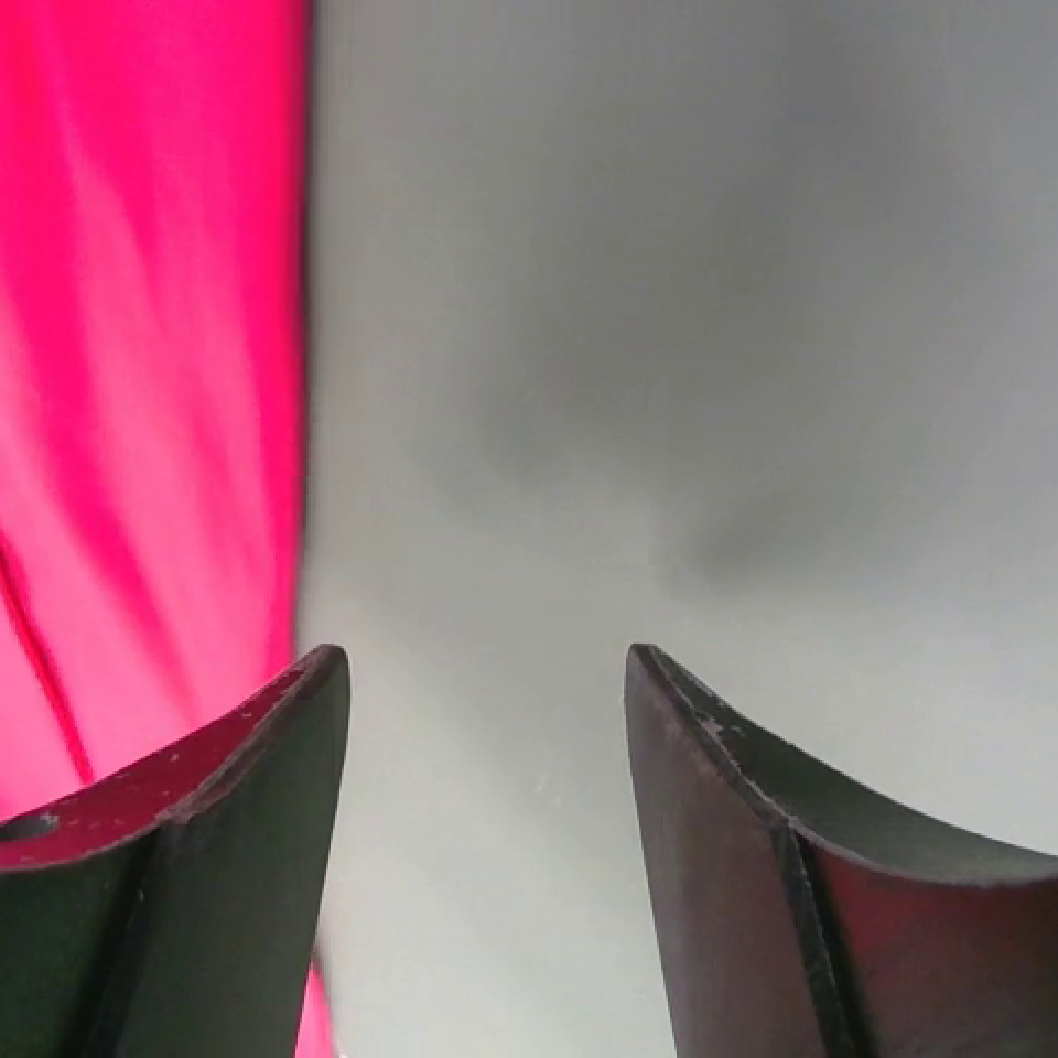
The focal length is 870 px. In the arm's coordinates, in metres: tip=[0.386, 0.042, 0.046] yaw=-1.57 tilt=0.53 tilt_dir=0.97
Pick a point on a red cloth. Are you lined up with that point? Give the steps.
Red cloth: pixel (54, 186)
Going straight down, the gripper lands at: (559, 553)
Error right in the image ≈ -0.108 m
Error up in the image ≈ 0.062 m
Image right, in the arm's axes = (cos(yaw), sin(yaw)) = (cos(-1.57), sin(-1.57)) = (0.001, -1.000)
Image up, in the arm's axes = (-sin(yaw), cos(yaw)) = (1.000, 0.001)
Move = error right × image right + error up × image up = -0.108 × (0.001, -1.000) + 0.062 × (1.000, 0.001) = (0.062, 0.108) m
Goal = tip + move = (0.386, 0.042) + (0.062, 0.108) = (0.448, 0.150) m
Length of the move = √(0.062² + 0.108²) = 0.125 m
Lined up (within 0.02 m)? 0.125 ≥ 0.02, so no
